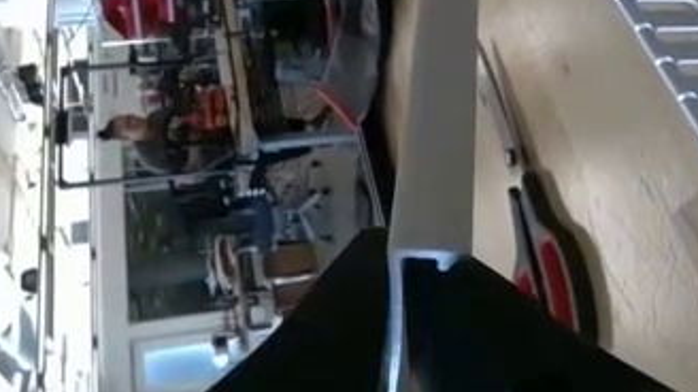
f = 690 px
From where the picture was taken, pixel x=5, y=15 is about 12 ft away.
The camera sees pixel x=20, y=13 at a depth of 12 ft.
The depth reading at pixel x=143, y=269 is 13 ft.
